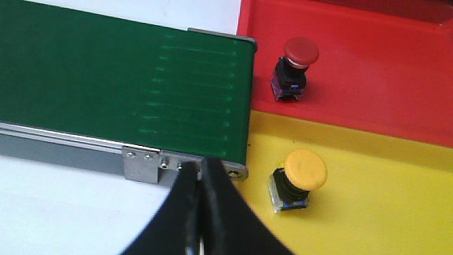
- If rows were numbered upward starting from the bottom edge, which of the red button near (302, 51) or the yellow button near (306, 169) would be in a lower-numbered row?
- the yellow button
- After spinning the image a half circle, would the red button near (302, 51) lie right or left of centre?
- left
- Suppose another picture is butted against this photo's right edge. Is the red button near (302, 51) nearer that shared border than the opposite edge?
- yes
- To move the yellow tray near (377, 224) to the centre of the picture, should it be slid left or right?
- left
